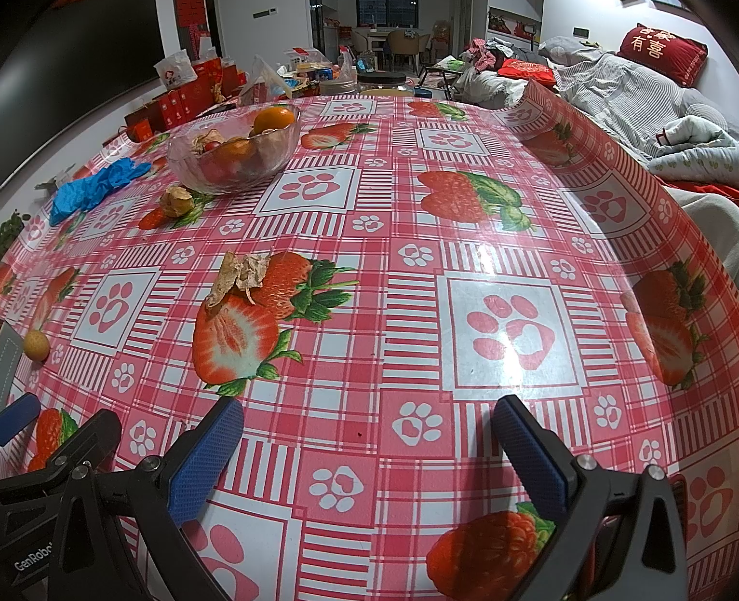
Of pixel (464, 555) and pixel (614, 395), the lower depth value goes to pixel (464, 555).
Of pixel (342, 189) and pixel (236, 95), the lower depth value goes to pixel (342, 189).
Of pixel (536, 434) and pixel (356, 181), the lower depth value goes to pixel (536, 434).
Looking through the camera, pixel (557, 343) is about 12.8 cm away.
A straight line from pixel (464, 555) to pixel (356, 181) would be 24.2 cm long.
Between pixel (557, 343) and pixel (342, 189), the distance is 17.9 cm.
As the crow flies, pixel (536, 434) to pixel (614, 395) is 8.2 cm.
